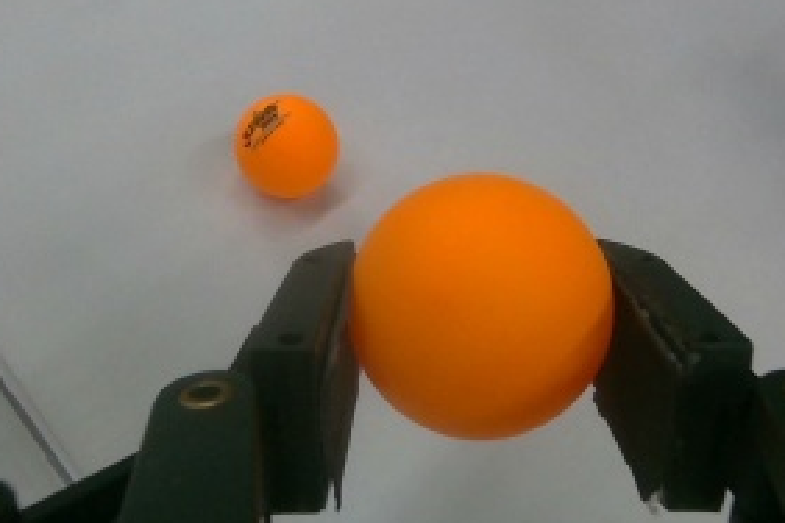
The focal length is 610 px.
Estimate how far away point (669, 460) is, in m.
0.066
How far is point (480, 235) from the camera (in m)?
0.073
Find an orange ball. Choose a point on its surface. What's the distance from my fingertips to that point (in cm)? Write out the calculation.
Where the fingertips would meet: at (466, 293), depth: about 11.4 cm
Orange ball: at (482, 307), depth: about 7.0 cm
Forward = object depth - fingertip depth = 7.0 - 11.4 = -4.4 cm
Right of the fingertips: about -0.2 cm
Down from the fingertips: about -0.1 cm
Total distance = sqrt(forward^2 + right^2 + down^2) = sqrt((-4.4)^2 + (-0.2)^2 + (-0.1)^2) = 4.4 cm
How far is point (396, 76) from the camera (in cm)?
30.6
